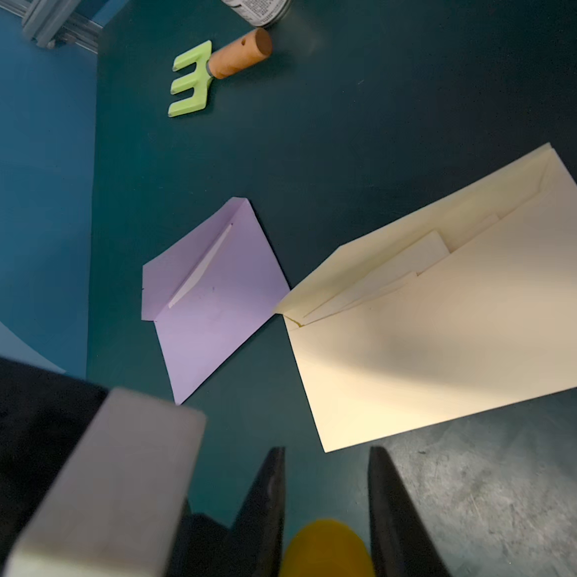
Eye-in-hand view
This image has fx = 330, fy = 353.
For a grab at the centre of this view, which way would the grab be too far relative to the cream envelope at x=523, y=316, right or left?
left
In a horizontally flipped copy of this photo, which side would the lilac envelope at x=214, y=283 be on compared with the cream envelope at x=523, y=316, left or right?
right
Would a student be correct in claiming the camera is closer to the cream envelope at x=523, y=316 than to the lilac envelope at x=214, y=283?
yes
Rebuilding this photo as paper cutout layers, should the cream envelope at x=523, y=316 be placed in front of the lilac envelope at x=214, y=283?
yes
